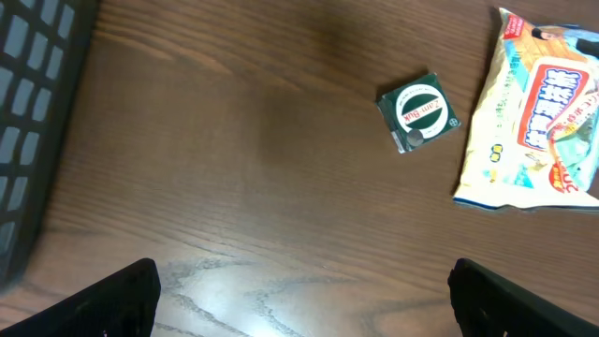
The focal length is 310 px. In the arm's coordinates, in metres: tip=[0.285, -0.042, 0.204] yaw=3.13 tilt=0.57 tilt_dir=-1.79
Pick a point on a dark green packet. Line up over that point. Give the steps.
Dark green packet: pixel (415, 108)
Going straight down, the gripper lands at: (273, 222)
Error right in the image ≈ 0.137 m
Error up in the image ≈ 0.115 m
Image right, in the arm's axes = (cos(yaw), sin(yaw)) = (cos(3.13), sin(3.13)) = (-1.000, 0.012)
Image up, in the arm's axes = (-sin(yaw), cos(yaw)) = (-0.012, -1.000)
Move = error right × image right + error up × image up = 0.137 × (-1.000, 0.012) + 0.115 × (-0.012, -1.000) = (-0.138, -0.113) m
New position = tip + move = (0.285, -0.042) + (-0.138, -0.113) = (0.147, -0.155) m
Distance to move = √((-0.138)² + (-0.113)²) = 0.178 m
Already lined up (within 0.02 m)? 0.178 ≥ 0.02, so no
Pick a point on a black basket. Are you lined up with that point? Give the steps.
Black basket: pixel (47, 26)
Going straight down, the gripper lands at: (273, 222)
Error right in the image ≈ -0.178 m
Error up in the image ≈ 0.152 m
Image right, in the arm's axes = (cos(yaw), sin(yaw)) = (cos(3.13), sin(3.13)) = (-1.000, 0.012)
Image up, in the arm's axes = (-sin(yaw), cos(yaw)) = (-0.012, -1.000)
Move = error right × image right + error up × image up = -0.178 × (-1.000, 0.012) + 0.152 × (-0.012, -1.000) = (0.176, -0.154) m
New position = tip + move = (0.285, -0.042) + (0.176, -0.154) = (0.461, -0.196) m
Distance to move = √(0.176² + (-0.154)²) = 0.234 m
Lined up (within 0.02 m)? 0.234 ≥ 0.02, so no
